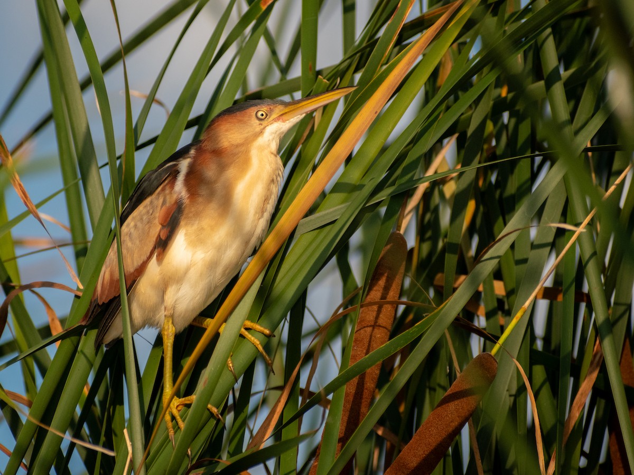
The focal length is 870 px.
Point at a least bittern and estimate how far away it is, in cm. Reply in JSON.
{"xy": [197, 224], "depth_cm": 48.9}
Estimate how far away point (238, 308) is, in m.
0.388
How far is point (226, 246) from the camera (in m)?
0.487
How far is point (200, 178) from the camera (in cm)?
50.8
